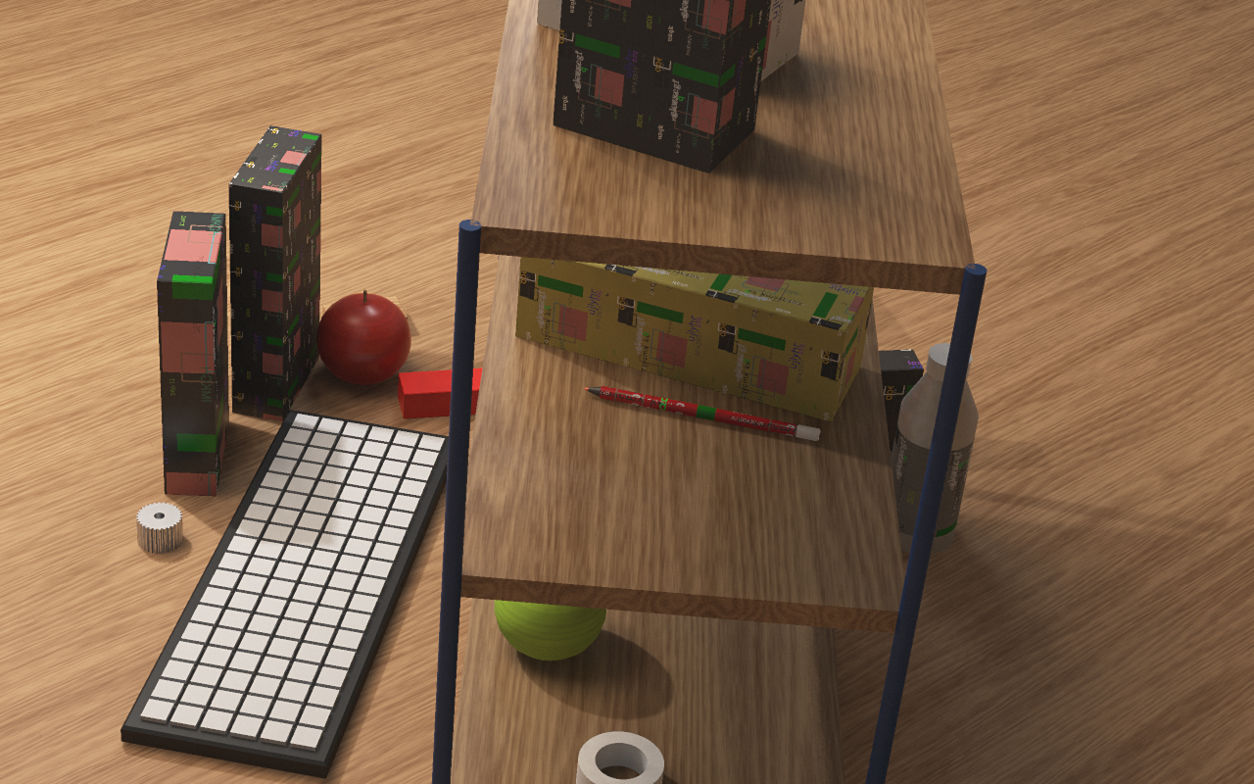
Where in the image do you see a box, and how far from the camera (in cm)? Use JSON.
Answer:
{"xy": [274, 271], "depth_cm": 163.6}

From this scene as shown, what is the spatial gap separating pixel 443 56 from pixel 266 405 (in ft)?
2.100

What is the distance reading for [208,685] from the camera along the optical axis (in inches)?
56.63

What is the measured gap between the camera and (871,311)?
147.0cm

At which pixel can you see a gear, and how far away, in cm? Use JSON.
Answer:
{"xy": [160, 528], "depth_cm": 155.6}

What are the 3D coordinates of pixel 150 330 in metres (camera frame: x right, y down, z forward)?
(-0.373, -0.048, 1.795)

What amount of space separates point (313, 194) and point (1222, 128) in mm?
1001

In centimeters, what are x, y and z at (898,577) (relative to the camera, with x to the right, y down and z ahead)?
(14.7, 10.1, 124.3)

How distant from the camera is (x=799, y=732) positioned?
1450 millimetres

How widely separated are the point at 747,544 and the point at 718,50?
0.939 feet

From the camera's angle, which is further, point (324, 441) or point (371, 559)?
point (324, 441)

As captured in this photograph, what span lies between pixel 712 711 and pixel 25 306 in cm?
69.0

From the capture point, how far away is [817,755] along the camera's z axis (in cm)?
143.4

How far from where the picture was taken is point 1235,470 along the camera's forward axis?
176.0cm

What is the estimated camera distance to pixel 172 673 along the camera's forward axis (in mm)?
1443

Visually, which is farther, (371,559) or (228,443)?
(228,443)

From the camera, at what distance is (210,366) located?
5.129ft

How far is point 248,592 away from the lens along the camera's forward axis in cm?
151.7

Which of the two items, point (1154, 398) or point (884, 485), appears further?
point (1154, 398)
